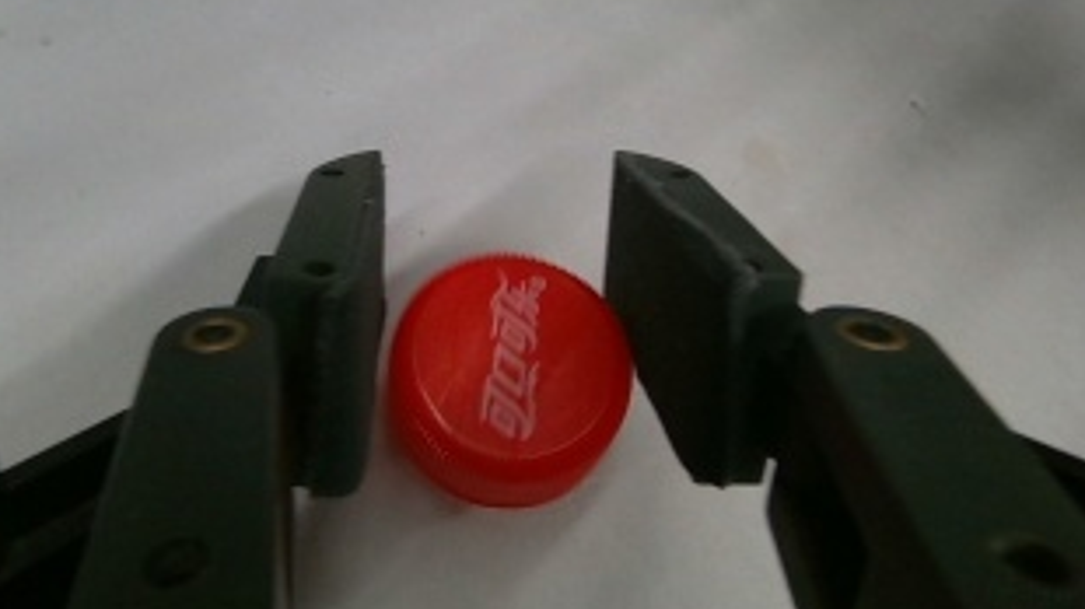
[request] Please check if the red cap's width goes beyond 2 inches.
[reply] No
